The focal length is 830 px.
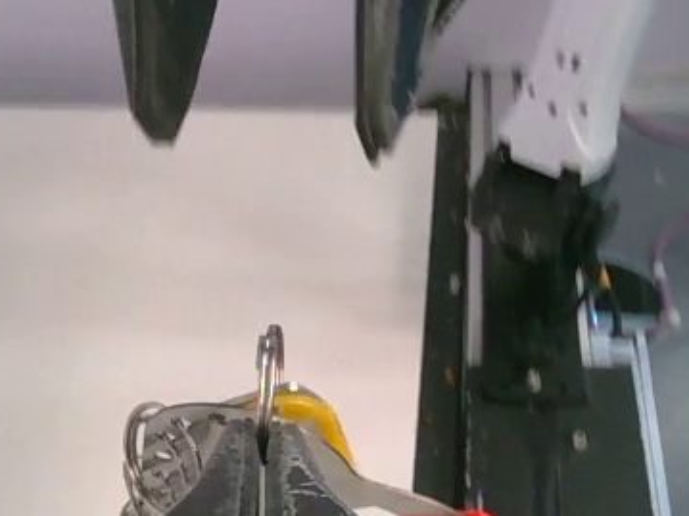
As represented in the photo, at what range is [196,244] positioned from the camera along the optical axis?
72.7cm

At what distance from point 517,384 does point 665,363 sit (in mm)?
111

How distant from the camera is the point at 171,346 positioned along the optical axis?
64.5 centimetres

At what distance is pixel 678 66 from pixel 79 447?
0.67m

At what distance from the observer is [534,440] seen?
569 mm

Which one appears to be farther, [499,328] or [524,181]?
[499,328]

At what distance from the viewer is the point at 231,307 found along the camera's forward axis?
0.67m

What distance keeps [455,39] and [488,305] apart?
33.2cm

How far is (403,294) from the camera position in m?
0.68

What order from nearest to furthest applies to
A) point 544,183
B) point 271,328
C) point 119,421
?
point 544,183
point 119,421
point 271,328

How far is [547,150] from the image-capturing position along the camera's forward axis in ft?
1.75

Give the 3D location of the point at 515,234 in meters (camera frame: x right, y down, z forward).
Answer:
(0.111, -0.014, 0.561)

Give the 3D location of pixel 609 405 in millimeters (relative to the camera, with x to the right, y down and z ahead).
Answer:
(184, 105, 588)

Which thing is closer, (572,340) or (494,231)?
(494,231)

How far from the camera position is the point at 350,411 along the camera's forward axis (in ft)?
1.96

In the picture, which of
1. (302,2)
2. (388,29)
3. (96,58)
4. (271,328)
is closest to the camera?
(388,29)

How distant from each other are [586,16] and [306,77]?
44.0 centimetres

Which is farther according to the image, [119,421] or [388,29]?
[119,421]

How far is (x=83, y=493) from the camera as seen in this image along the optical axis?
1.812ft

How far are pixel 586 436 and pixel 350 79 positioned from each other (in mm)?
473

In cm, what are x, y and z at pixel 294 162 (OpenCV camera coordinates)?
(-5.0, -9.1, 80.4)

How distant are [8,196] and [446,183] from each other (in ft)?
1.37

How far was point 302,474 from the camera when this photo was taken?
0.367 feet
